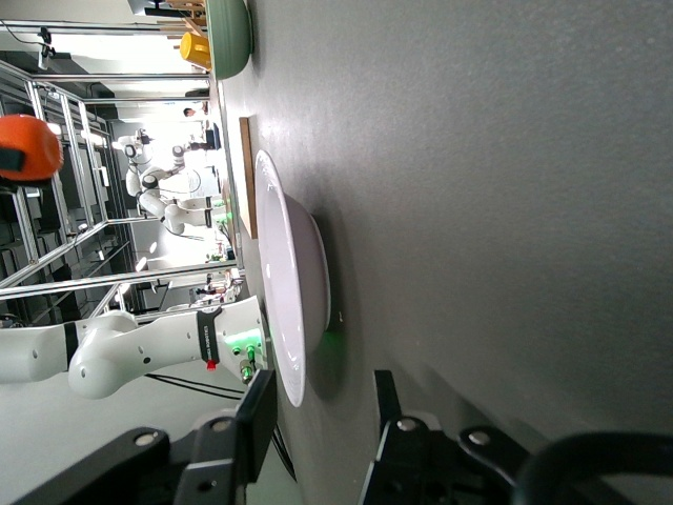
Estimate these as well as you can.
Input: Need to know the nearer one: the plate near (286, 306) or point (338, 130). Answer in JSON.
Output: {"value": "point (338, 130)"}
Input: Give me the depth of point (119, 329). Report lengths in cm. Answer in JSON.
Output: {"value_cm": 86.1}
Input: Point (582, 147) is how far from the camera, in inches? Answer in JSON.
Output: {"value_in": 3.6}
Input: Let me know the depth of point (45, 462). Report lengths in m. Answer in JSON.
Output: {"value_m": 0.824}
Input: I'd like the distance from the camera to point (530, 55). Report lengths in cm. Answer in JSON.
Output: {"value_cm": 10.1}
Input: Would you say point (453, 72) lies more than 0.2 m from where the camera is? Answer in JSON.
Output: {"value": false}
